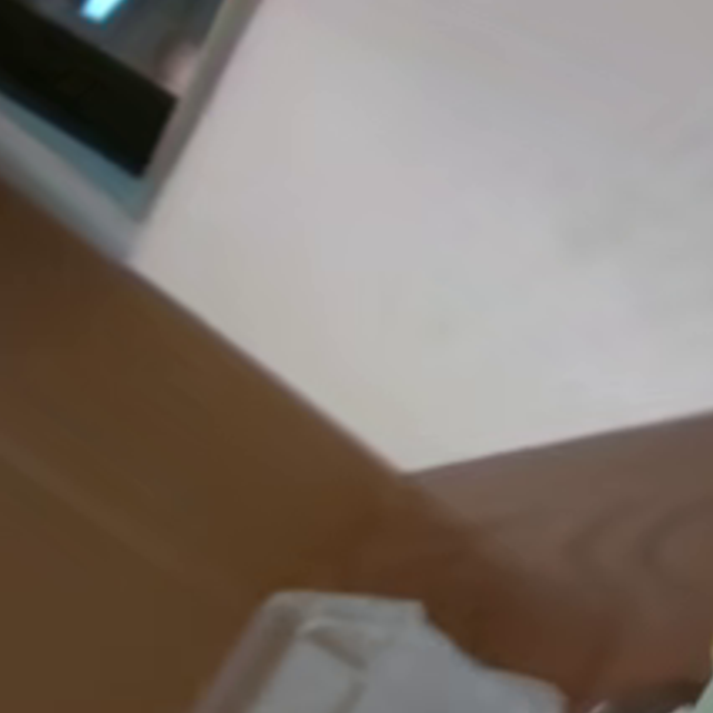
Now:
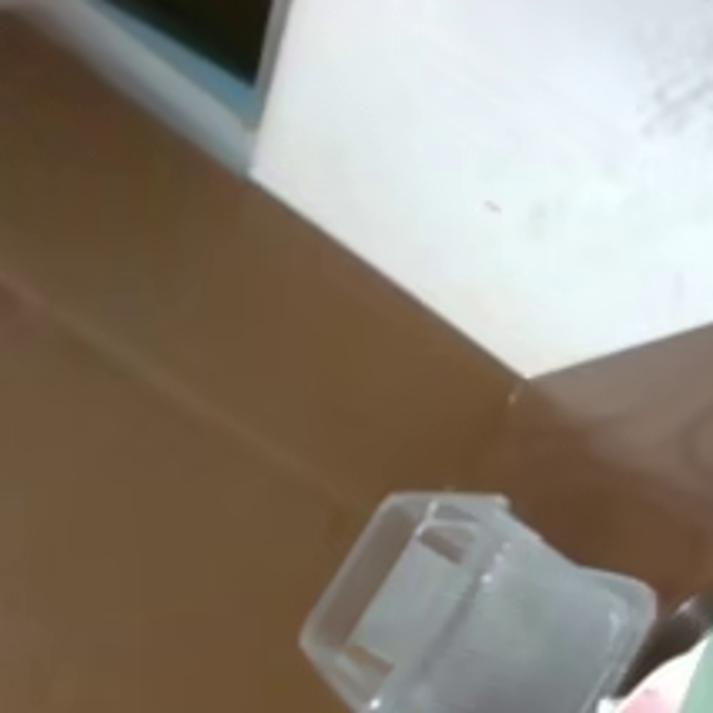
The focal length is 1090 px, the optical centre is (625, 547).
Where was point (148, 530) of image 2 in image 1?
[4, 621]
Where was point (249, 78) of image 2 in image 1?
[136, 171]
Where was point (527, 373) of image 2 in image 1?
[403, 468]
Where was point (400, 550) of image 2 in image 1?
[284, 649]
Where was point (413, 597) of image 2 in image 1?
[303, 697]
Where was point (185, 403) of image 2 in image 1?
[51, 490]
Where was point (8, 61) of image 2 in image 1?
out of view
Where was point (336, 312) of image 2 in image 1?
[213, 403]
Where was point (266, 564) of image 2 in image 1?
[129, 656]
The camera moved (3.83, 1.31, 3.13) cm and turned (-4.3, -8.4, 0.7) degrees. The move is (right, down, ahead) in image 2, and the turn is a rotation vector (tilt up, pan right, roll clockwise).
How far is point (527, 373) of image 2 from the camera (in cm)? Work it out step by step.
Same point in image 1: (403, 468)
Lens distortion: small
With the camera's turn undone = (403, 468) rotated by (4.3, 8.4, -0.7) degrees = (563, 389)
Disparity in x = 563 - 527 = 36 px
Pixels from centre = 563 - 625 = -62 px
Depth = (focal length × move right - pixels from centre × move ahead) / disparity = (1090 × 3.83 - (-62) × 3.13) / 36 = (4174.7 - (-194.06)) / 36 = 4368.76 / 36 = 121.4 cm
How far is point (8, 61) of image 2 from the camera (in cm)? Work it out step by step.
Same point in image 1: out of view, so can't triangulate
Depth ≈ 100.7 cm
